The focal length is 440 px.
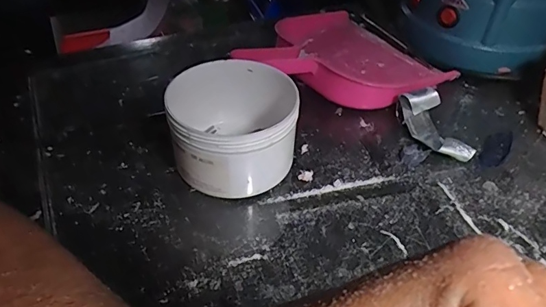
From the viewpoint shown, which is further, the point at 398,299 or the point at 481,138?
the point at 481,138

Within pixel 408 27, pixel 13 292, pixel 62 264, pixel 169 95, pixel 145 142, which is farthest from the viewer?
pixel 408 27

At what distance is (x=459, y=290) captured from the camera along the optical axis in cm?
7.2

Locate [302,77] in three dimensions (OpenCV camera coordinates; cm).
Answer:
(2.6, -6.8, 39.1)

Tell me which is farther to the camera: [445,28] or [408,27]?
[408,27]

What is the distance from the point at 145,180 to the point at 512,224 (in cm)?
25.9

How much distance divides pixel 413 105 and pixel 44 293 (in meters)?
0.297

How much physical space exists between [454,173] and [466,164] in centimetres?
1.5

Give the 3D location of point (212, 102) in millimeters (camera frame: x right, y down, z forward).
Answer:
(-47, -40, 339)

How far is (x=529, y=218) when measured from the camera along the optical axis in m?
0.306

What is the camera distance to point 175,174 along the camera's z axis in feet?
1.060

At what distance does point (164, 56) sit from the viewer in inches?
17.55

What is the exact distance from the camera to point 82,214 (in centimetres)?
29.5

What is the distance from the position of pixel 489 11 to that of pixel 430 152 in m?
0.158

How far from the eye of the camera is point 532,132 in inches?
14.82

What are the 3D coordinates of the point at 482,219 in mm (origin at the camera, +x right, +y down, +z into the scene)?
(145, 46, 304)

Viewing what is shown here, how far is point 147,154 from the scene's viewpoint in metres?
0.342

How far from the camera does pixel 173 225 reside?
0.292 meters

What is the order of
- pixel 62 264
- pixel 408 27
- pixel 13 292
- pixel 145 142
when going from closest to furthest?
pixel 13 292
pixel 62 264
pixel 145 142
pixel 408 27

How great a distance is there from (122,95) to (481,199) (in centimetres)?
30.7

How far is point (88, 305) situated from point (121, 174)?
0.524 ft

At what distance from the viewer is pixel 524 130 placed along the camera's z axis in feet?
1.237
